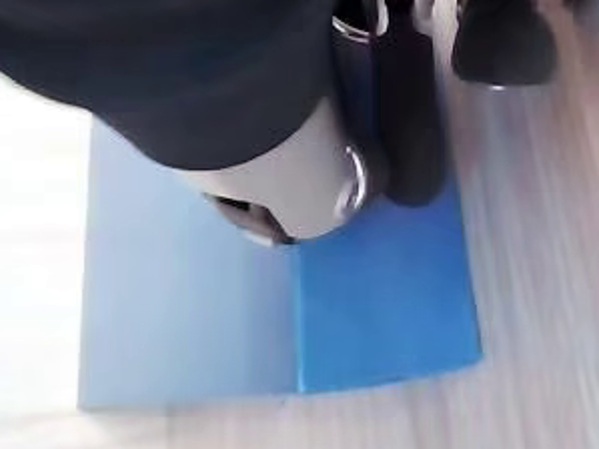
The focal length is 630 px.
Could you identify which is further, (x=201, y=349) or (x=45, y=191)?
(x=45, y=191)

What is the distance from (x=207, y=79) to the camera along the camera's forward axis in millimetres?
67

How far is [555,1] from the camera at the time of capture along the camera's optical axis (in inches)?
5.37

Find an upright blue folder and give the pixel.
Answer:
(281,291)

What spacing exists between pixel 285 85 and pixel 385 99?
0.052 meters

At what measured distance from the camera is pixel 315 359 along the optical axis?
0.409 feet

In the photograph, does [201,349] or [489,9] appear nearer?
[489,9]

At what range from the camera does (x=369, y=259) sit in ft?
0.442

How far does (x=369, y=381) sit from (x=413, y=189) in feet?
0.129

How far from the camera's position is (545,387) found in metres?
0.136

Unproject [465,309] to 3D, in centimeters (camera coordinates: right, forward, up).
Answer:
(3.8, 14.6, -2.0)

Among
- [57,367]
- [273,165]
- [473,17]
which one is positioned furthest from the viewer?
[57,367]

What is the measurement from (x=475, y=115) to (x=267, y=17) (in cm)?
10.2

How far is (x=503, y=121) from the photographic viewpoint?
147 mm

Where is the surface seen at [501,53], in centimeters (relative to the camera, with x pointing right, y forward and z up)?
(3.6, 10.7, 3.0)

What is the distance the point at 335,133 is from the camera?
3.86 inches

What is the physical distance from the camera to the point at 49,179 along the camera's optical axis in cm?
37.5

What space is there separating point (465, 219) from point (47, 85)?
108 millimetres
